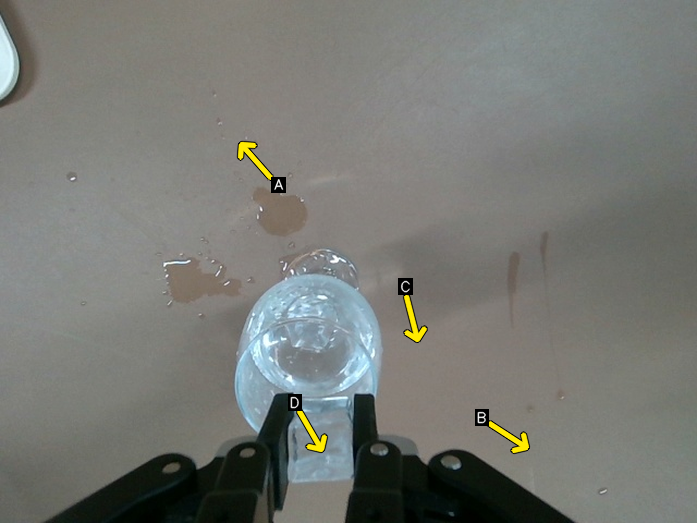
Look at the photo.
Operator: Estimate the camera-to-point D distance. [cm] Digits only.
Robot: 14
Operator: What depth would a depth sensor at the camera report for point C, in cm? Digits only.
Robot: 39
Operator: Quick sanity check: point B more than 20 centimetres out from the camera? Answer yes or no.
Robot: yes
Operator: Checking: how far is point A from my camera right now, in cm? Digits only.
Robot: 36
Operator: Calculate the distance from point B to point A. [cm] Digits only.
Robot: 39
